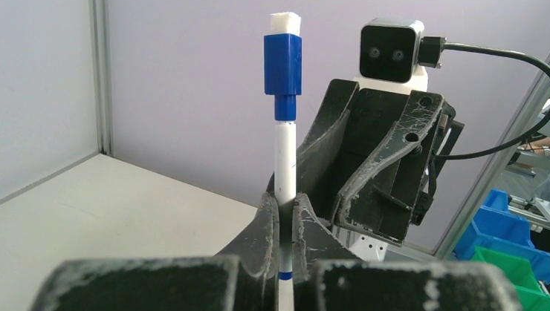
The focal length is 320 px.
The surface at (316, 56) lies at a distance from the surface at (99, 41) of about 22 inches.
Relative to the camera, the surface at (421, 145) sits at a depth of 8 inches.
Given the surface at (316, 56) and the surface at (148, 76), the farther one from the lens is the surface at (148, 76).
The range from the camera to the surface at (234, 228) is 31 inches.
Seen from the camera, the surface at (99, 41) lies at a depth of 34 inches.
From the lens, the surface at (142, 196) is about 32 inches away.
The image puts the surface at (216, 135) at a depth of 35 inches.
